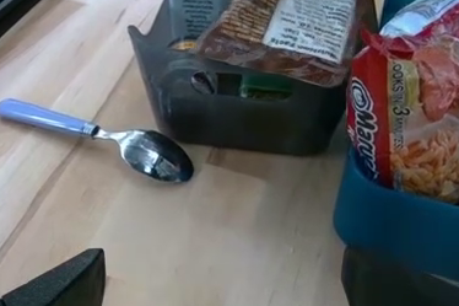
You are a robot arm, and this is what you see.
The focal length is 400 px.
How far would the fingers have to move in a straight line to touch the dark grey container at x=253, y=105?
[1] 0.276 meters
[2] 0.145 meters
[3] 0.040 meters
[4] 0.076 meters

2

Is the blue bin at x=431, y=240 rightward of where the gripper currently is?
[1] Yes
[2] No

1

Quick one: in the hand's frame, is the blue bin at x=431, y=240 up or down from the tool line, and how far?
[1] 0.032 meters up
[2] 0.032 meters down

2

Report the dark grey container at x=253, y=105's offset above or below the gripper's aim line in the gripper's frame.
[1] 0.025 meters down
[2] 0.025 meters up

2

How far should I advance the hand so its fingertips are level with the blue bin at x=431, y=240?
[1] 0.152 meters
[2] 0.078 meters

2

